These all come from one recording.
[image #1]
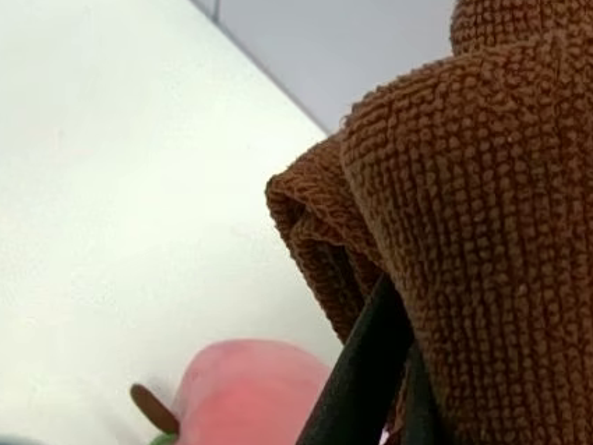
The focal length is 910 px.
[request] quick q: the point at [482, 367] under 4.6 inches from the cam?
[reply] Yep.
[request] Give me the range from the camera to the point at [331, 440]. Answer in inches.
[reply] 3.5 inches.
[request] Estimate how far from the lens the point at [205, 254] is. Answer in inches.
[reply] 23.0 inches.
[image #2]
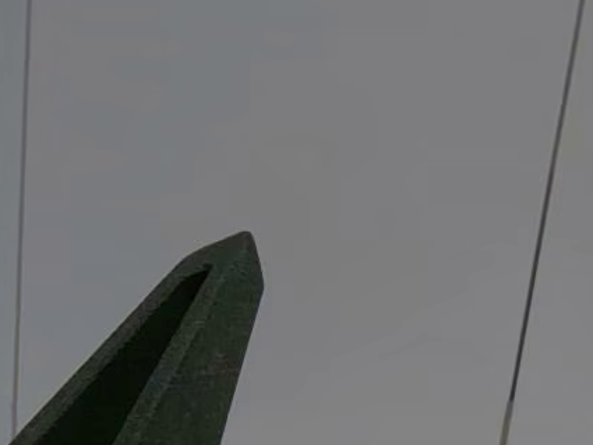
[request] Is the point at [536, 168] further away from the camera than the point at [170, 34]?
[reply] Nope.
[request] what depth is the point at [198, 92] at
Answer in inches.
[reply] 26.8 inches.
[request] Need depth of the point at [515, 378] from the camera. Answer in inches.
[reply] 24.4 inches.
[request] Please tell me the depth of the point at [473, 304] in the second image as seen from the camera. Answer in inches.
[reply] 24.5 inches.
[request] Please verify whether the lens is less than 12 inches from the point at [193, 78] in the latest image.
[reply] Nope.
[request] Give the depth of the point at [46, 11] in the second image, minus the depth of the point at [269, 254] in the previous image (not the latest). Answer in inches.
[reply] 5.0 inches.
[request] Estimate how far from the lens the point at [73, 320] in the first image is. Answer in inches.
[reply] 21.4 inches.
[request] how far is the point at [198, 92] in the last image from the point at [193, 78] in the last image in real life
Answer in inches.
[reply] 0.4 inches.
